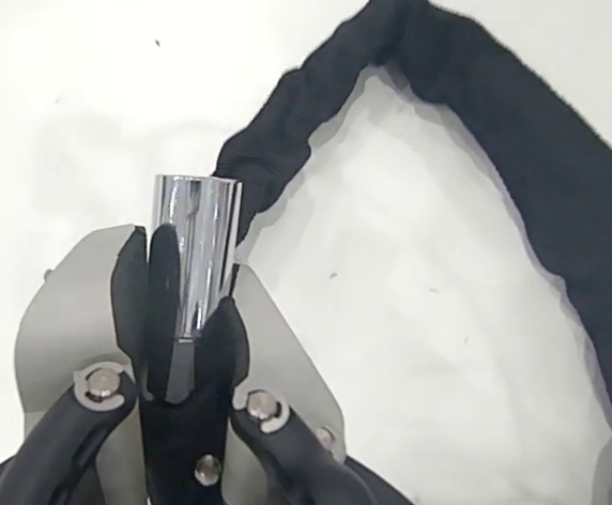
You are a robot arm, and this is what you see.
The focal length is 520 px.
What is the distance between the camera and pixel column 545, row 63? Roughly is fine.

about 8 in

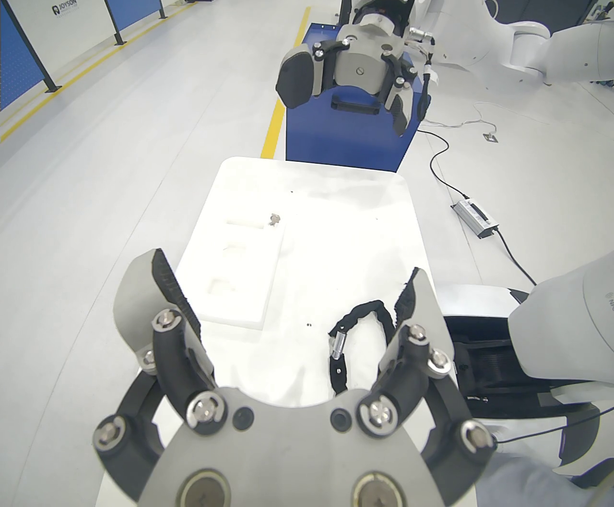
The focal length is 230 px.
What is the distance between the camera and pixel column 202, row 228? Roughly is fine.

about 22 in

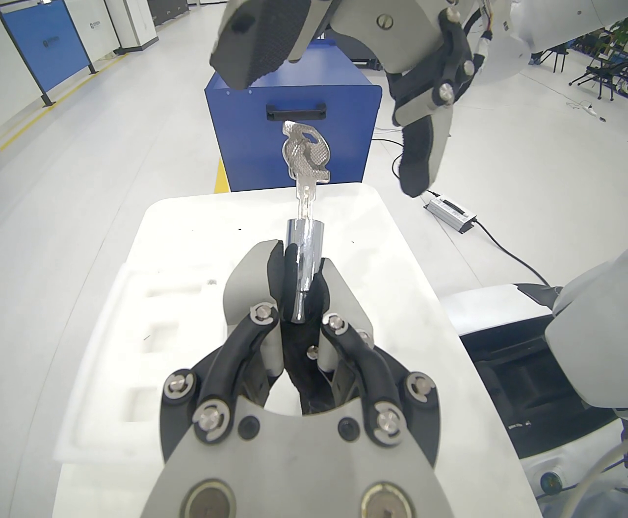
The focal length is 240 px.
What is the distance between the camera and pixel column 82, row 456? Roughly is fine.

about 10 in

